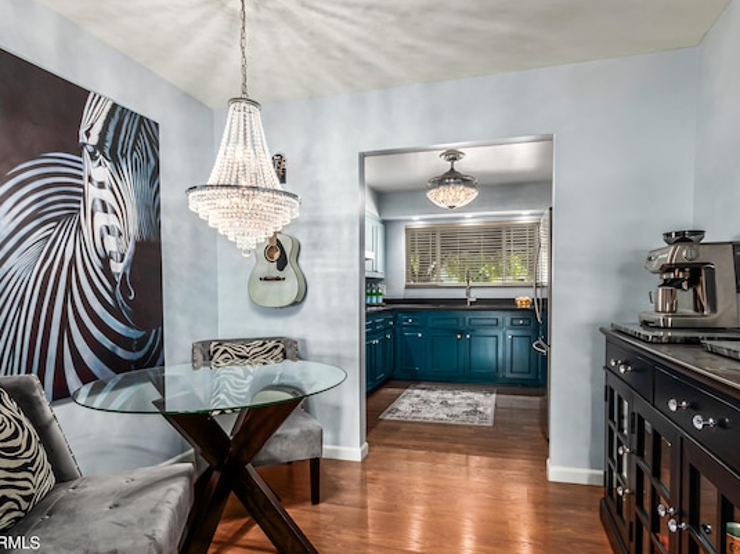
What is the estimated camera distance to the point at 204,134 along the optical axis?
3.01 m

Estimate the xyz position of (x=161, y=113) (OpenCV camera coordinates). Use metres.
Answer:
(-1.31, -1.03, 2.63)

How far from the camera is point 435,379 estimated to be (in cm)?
496

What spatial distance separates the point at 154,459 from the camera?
2541 millimetres

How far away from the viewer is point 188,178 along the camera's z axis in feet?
9.44

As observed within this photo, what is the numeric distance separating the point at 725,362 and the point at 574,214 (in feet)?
5.01

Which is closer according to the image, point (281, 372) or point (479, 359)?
point (281, 372)

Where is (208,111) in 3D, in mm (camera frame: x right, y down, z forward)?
(-1184, -1222, 3055)

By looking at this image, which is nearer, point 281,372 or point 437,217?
point 281,372

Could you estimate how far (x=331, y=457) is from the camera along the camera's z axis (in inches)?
113

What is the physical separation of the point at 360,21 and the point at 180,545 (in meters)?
2.54

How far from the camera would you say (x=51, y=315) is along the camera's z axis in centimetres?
199

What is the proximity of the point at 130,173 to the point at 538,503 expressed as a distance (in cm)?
292

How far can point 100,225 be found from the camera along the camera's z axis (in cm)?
222

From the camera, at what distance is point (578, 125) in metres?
2.40

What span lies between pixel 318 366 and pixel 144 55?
2.02 metres

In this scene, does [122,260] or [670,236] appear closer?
[670,236]

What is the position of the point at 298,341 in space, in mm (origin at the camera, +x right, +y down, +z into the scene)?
(-505, 460, 2936)

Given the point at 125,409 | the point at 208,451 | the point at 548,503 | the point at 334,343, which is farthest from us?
the point at 334,343

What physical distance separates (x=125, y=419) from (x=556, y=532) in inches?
92.2

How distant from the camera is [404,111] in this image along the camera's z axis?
2.71 meters

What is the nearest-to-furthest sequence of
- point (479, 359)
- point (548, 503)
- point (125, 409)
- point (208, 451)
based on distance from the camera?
point (125, 409)
point (208, 451)
point (548, 503)
point (479, 359)

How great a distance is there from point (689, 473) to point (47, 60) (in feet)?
9.81
